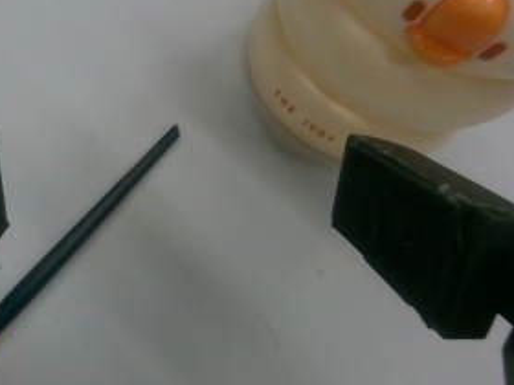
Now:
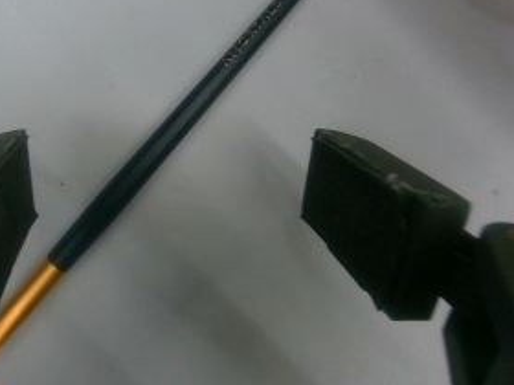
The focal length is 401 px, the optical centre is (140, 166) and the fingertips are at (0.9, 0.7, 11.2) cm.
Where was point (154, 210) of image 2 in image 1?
[75, 284]
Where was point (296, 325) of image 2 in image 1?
out of view
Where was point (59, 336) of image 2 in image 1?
out of view
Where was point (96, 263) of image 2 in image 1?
[24, 333]
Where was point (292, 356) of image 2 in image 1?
out of view
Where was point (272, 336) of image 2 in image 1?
out of view
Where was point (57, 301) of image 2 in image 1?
out of view
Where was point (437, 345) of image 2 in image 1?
out of view
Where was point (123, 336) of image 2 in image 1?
out of view
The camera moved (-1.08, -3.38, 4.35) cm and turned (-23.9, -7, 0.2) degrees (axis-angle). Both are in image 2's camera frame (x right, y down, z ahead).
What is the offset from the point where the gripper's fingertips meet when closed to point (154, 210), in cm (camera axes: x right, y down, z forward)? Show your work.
In image 1: (75, 284)
Lens distortion: small
Corrected for the turn = (75, 284) rotated by (23.9, 7, -0.2) degrees = (127, 113)
Parallax in y = 113 - 210 = -97 px
Pixels from centre = 113 - 166 = -53 px
Depth = (focal length · move down - pixels from centre · move ahead) / parallax = (401 · (-3.38) - (-53) · 4.35) / (-97) = (-1355.38 - (-230.55)) / (-97) = -1124.83 / (-97) = 11.6 cm
Right of the camera = (x - centre x) · depth / focal length = (154 - 140) · 11.6 / 401 = 0.4 cm
Down from the camera = (y - centre y) · depth / focal length = (210 - 166) · 11.6 / 401 = 1.3 cm
From the fingertips = (right, down, depth) - fingertips = (0.4, 1.3, 11.6) - (0.9, 0.7, 11.2) = (-0.5, 0.6, 0.4) cm
Between the fingers? yes
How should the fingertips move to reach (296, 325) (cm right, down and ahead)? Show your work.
In image 1: out of view, so can't triangulate
Depth by eye ≈ 11.8 cm
Right of the camera = (x - centre x) · depth / focal length = (296 - 140) · 11.8 / 401 = 4.6 cm
Down from the camera = (y - centre y) · depth / focal length = (325 - 166) · 11.8 / 401 = 4.7 cm
From the fingertips = (right, down, depth) - fingertips = (4.6, 4.7, 11.8) - (0.9, 0.7, 11.2) = (3.7, 4.0, 0.6) cm
Between the fingers? no
